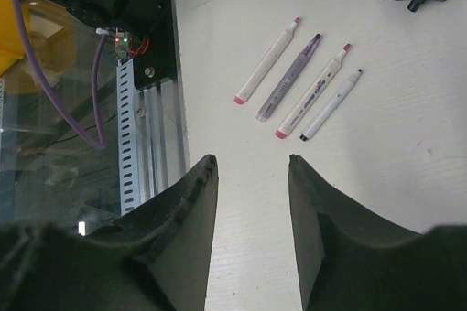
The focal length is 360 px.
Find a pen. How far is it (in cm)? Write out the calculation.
Position in the image: (276, 95)
Edge pixels: (260, 120), (319, 34)
Size in pixels = sqrt((319 - 260)^2 + (120 - 34)^2) = 104 px
True size: about 10.5 cm
Distance from the camera = focal length * true size / size in pixels = 360 * 10.5 / 104 = 36.3 cm
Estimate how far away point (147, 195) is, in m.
0.448
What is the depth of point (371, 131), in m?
0.317
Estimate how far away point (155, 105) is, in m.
0.467
